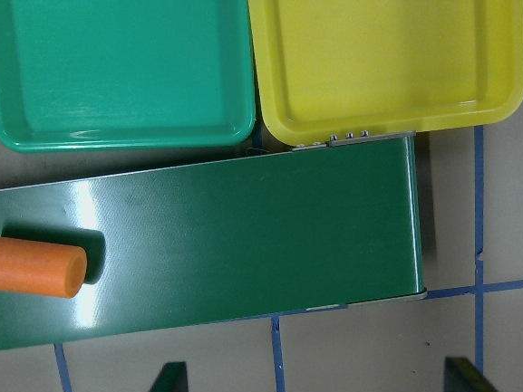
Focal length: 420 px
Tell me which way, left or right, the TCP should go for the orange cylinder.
Left.
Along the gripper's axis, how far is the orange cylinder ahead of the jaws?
19.4 cm.
